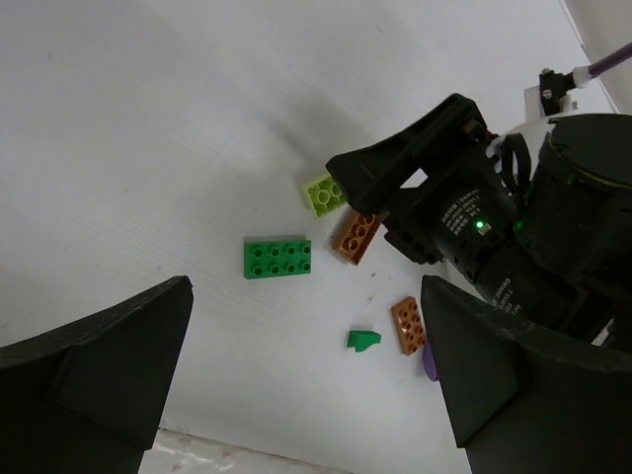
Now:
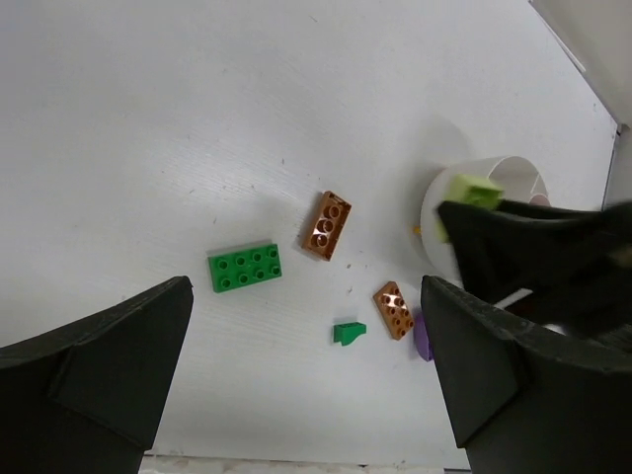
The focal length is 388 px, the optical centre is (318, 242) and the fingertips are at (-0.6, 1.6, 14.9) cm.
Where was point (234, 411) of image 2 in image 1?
[244, 399]
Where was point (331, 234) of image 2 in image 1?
[362, 240]
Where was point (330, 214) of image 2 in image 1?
[364, 220]
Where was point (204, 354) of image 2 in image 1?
[225, 338]
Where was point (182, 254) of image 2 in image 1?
[221, 236]
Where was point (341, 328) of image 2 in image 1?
[356, 334]
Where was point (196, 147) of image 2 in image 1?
[250, 134]
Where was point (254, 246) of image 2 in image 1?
[289, 239]
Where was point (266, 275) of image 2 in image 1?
[296, 269]
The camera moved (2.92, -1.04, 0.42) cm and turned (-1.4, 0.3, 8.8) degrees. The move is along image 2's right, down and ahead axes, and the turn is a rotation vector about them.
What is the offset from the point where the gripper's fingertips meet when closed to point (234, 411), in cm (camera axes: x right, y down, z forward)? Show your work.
Same point in image 1: (244, 399)
Lens distortion: small
With the camera's turn undone = (244, 399) rotated by (1.4, -0.3, -8.8) degrees = (267, 398)
Parallax in x = 267 − 234 = 33 px
Pixels from centre = 267 − 318 = -51 px
Depth = (focal length × move right − pixels from centre × move ahead) ÷ parallax = (388 × 2.92 − (-51) × 0.42) ÷ 33 = (1132.96 − (-21.42)) ÷ 33 = 1154.38 ÷ 33 = 35.0 cm
Right of the camera ≈ -7.6 cm
Down from the camera ≈ 15.4 cm
Offset = (right, down, depth) − fingertips = (-7.6, 15.4, 35.0) − (-0.6, 1.6, 14.9) = (-7.0, 13.8, 20.1) cm
Between the fingers? no
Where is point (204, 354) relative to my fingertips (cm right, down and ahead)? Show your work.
Same point in image 1: (225, 338)
Lens distortion: small
With the camera's turn undone = (225, 338) rotated by (1.4, -0.3, -8.8) degrees = (238, 341)
Parallax in x = 238 − 204 = 34 px
Pixels from centre = 238 − 318 = -80 px
Depth = (focal length × move right − pixels from centre × move ahead) ÷ parallax = (388 × 2.92 − (-80) × 0.42) ÷ 34 = (1132.96 − (-33.6)) ÷ 34 = 1166.56 ÷ 34 = 34.3 cm
Right of the camera = (x − centre x) × depth ÷ focal length = (204 − 318) × 34.3 ÷ 388 = -10.1 cm
Down from the camera = (y − centre y) × depth ÷ focal length = (354 − 242) × 34.3 ÷ 388 = 9.9 cm
Offset = (right, down, depth) − fingertips = (-10.1, 9.9, 34.3) − (-0.6, 1.6, 14.9) = (-9.5, 8.3, 19.4) cm
Between the fingers? no
